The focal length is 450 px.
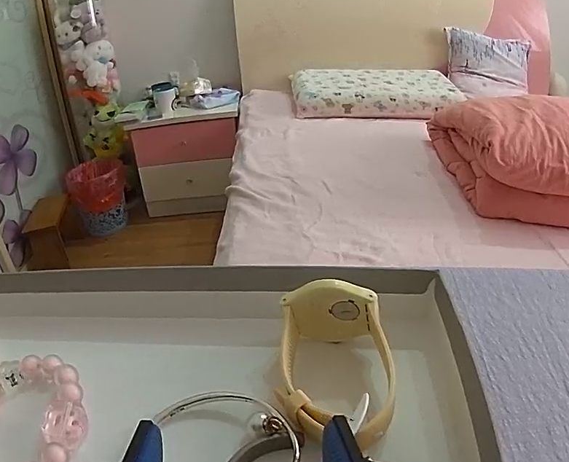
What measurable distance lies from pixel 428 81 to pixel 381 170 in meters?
0.747

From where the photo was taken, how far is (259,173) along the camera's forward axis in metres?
1.203

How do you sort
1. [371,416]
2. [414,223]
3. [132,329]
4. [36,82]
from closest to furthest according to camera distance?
1. [371,416]
2. [132,329]
3. [414,223]
4. [36,82]

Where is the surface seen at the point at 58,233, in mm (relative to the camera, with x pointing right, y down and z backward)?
(-842, -17, -1544)

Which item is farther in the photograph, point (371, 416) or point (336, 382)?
point (336, 382)

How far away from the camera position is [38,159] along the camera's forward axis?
5.698 feet

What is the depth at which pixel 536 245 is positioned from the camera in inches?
34.41

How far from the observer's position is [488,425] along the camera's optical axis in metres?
0.144

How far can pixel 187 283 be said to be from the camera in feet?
0.785

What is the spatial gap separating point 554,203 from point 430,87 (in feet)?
2.817

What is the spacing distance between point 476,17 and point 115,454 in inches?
85.76

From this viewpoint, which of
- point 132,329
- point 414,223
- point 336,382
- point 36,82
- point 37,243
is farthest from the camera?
point 36,82

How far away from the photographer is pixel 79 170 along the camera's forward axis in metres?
1.834

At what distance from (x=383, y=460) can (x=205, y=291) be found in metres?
0.129

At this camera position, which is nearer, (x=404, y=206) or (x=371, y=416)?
(x=371, y=416)

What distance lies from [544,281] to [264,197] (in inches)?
33.30

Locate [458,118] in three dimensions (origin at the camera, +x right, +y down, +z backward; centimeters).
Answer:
(45.8, -31.1, -110.5)

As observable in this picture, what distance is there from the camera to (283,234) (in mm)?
921

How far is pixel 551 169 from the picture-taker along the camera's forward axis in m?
0.859

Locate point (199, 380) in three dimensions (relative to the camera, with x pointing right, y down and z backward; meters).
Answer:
(-0.041, 0.072, -0.205)

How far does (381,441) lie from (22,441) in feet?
0.550

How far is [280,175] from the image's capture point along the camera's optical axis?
1182mm
